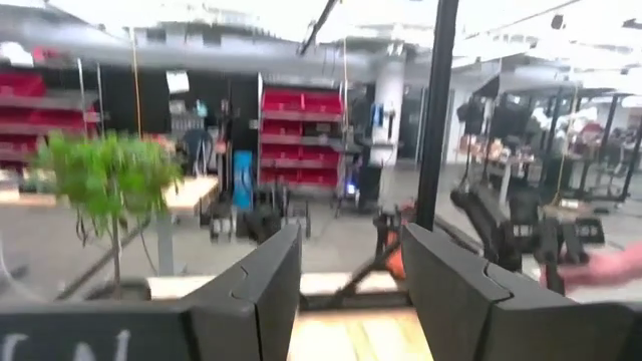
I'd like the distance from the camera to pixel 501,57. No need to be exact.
Somewhere near 483 cm.
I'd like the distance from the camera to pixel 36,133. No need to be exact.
Somewhere near 433 cm.
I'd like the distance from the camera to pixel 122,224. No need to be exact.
Somewhere near 62 cm.
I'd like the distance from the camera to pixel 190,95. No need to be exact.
Somewhere near 478 cm.
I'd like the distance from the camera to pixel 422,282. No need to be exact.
Somewhere near 9 cm.
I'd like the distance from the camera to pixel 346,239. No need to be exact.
Somewhere near 367 cm.
